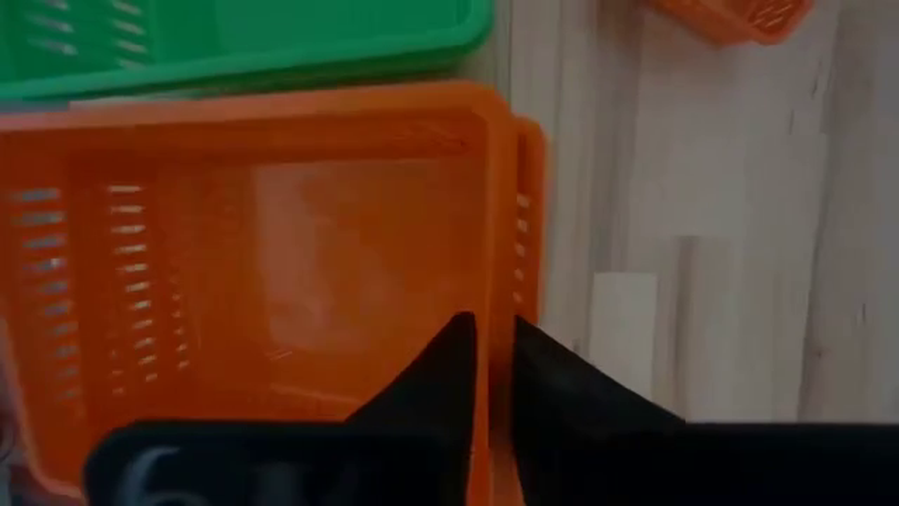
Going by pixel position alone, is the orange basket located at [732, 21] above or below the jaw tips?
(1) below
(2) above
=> 2
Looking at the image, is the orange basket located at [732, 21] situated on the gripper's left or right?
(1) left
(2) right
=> 2
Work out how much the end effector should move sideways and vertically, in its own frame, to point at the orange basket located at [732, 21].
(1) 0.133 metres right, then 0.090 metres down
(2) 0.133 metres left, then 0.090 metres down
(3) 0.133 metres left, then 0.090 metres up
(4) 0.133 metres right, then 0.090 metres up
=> 4
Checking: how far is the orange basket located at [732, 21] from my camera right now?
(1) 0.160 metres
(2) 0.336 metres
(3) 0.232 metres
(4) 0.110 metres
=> 3
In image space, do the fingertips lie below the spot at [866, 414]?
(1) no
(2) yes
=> 1
